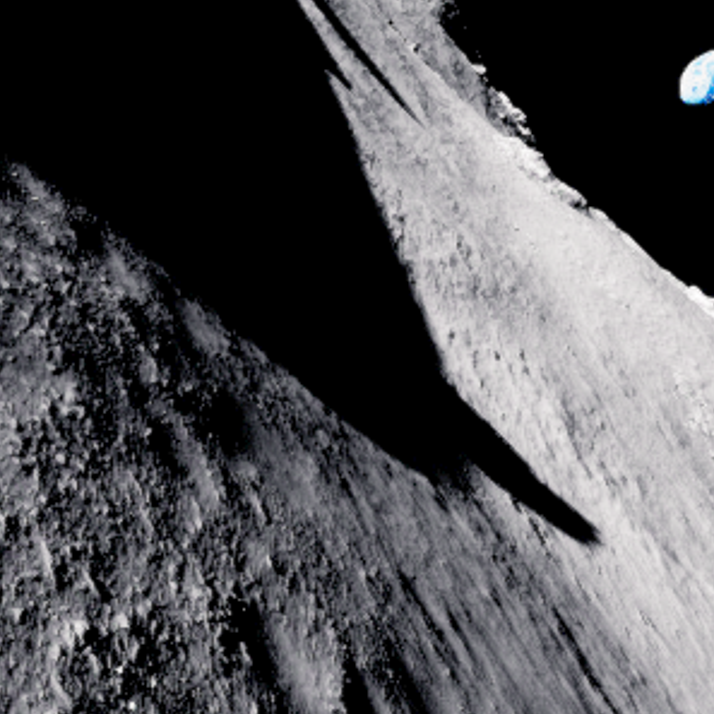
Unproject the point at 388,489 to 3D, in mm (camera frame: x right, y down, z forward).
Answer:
(420, 1919, 11327)

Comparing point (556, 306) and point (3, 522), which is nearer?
point (3, 522)

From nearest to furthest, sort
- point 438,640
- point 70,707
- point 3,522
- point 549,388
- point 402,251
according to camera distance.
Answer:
point 70,707
point 3,522
point 438,640
point 402,251
point 549,388

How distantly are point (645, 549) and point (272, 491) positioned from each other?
31.2 meters

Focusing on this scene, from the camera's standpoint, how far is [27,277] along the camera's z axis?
4.70m

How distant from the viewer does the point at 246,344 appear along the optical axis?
30.0 feet

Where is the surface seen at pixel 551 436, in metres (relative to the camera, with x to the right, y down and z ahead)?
(8.77, 3.59, 35.95)

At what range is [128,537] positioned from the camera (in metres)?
3.80

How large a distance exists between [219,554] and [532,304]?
4821cm

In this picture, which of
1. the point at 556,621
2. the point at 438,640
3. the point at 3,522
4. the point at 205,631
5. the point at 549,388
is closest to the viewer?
the point at 3,522

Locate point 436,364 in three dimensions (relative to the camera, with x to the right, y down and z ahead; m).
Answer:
(2.98, 0.26, 30.13)

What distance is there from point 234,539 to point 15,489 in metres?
1.89

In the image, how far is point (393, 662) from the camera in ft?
19.5

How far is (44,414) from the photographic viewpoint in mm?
3826

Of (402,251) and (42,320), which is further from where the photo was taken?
(402,251)

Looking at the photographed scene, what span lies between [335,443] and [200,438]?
15.3 feet

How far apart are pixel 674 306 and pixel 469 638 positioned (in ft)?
243

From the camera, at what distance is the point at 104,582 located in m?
3.37

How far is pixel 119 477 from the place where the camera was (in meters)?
4.10

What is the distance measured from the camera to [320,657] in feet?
15.8

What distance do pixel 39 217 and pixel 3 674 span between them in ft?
12.8

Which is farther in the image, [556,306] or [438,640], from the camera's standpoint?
[556,306]

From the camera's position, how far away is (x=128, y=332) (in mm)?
5664
